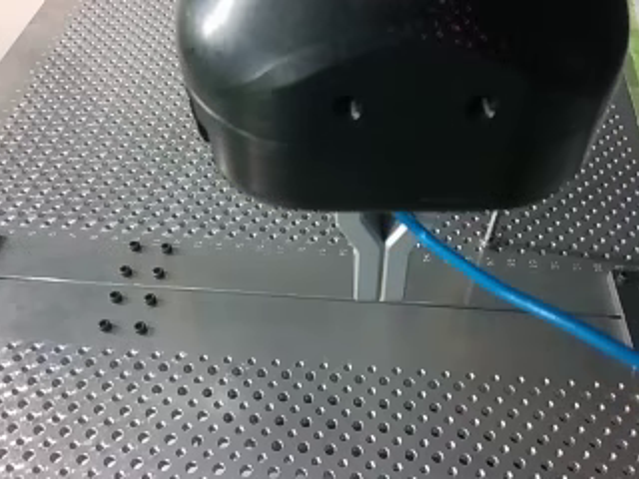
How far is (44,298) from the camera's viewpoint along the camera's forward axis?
54.2cm

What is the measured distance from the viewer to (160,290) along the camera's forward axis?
1.802ft

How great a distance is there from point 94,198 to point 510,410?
44.5 centimetres

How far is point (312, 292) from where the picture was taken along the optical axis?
54.7 centimetres

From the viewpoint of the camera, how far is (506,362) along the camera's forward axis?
50.0cm

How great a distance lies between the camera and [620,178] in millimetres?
648

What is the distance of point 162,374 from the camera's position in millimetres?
492

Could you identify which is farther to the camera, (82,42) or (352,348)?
(82,42)

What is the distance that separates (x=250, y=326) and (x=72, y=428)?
0.514ft

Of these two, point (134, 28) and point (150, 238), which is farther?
point (134, 28)

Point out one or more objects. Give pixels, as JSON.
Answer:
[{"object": "blue cable", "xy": [548, 314]}]

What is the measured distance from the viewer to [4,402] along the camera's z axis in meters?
0.48

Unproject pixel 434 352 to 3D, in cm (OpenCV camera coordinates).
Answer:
(9.7, 9.5, 50.6)

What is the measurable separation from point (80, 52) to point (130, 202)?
0.29 metres

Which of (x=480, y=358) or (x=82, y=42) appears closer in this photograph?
(x=480, y=358)

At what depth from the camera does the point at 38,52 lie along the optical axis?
0.80m

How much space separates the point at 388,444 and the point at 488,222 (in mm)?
258

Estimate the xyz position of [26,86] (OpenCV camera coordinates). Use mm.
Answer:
(-354, -185, 753)
